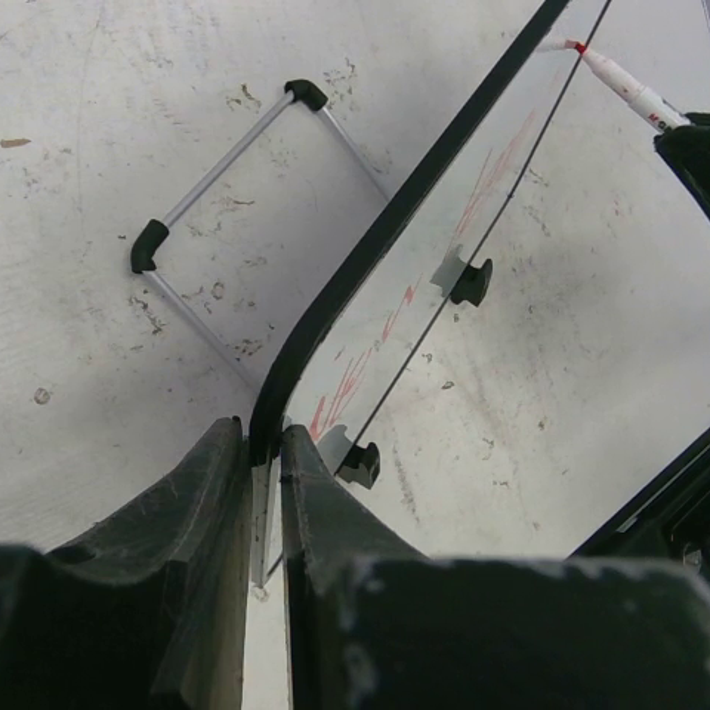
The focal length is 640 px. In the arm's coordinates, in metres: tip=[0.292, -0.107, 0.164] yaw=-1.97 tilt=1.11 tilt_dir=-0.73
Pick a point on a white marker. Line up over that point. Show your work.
White marker: at (635, 92)
Spot straight below the gripper: (80, 436)
Error right in the image ≈ 0.183 m
Error up in the image ≈ 0.146 m
Image right, in the arm's axes = (cos(yaw), sin(yaw)) = (cos(-1.97), sin(-1.97)) = (-0.389, -0.921)
Image up, in the arm's axes = (-sin(yaw), cos(yaw)) = (0.921, -0.389)
Move = error right * image right + error up * image up = 0.183 * (-0.389, -0.921) + 0.146 * (0.921, -0.389) = (0.063, -0.225) m
Target = tip + move = (0.292, -0.107) + (0.063, -0.225) = (0.355, -0.332) m
Distance to move = sqrt(0.063^2 + (-0.225)^2) = 0.234 m
Lined up before moving (within 0.02 m)? 0.234 >= 0.02, so no
